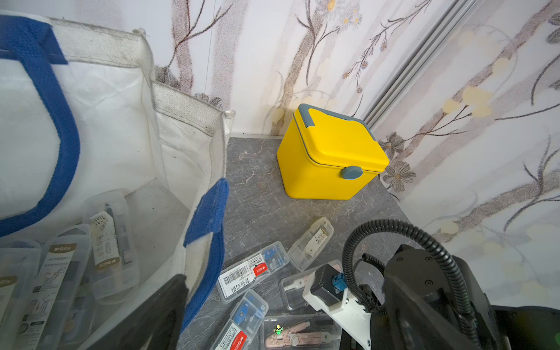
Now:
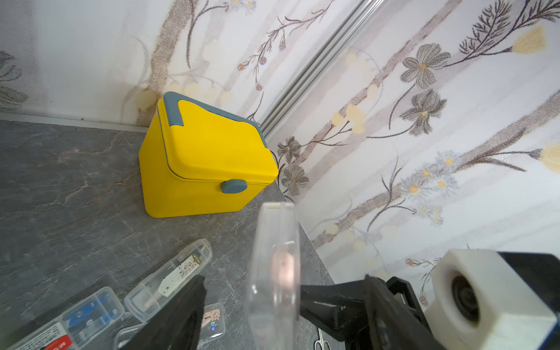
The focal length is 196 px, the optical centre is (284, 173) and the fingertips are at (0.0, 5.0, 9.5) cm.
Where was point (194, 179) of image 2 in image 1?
[325, 164]
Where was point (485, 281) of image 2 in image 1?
out of view
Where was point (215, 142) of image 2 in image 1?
[336, 137]
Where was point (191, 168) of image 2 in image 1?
[324, 155]
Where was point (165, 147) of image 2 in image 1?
[304, 142]
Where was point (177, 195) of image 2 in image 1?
[310, 179]
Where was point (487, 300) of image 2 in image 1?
out of view
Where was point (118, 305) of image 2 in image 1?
[286, 255]
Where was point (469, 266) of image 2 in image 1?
out of view
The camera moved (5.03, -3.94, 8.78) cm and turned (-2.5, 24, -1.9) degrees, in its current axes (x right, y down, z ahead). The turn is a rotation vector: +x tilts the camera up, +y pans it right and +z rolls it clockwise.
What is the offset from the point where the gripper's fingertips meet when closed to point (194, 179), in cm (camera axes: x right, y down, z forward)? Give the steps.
Match in image 1: (325, 164)
Lens distortion: small
Without the rotation = (325, 164) rotated by (2.5, -24, 1.9) degrees = (242, 155)
Shift in x = 242 - 194 = 48 px
Pixels from centre = 242 - 284 = -42 px
Depth = (focal length * move right - pixels from centre * move ahead) / shift = (196 * 5.03 - (-42) * 8.78) / 48 = (985.88 - (-368.76)) / 48 = 1354.64 / 48 = 28.2 cm
Right of the camera = (x - centre x) * depth / focal length = (194 - 284) * 28.2 / 196 = -12.9 cm
Down from the camera = (y - centre y) * depth / focal length = (179 - 173) * 28.2 / 196 = 0.9 cm
From the fingertips = (right, down, depth) - fingertips = (-12.9, 0.9, 28.2) - (0.0, 5.0, 9.5) = (-12.9, -4.1, 18.7) cm
Would closing now pinch that exact spot? no
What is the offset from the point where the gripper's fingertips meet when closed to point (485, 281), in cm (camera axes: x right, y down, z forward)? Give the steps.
Match in image 1: out of view, so can't triangulate
Estimated depth: about 8.4 cm
Right of the camera: about 8.6 cm
Down from the camera: about 4.3 cm
From the fingertips = (right, down, depth) - fingertips = (8.6, 4.3, 8.4) - (0.0, 5.0, 9.5) = (8.6, -0.7, -1.1) cm
Would closing now pinch that exact spot? no
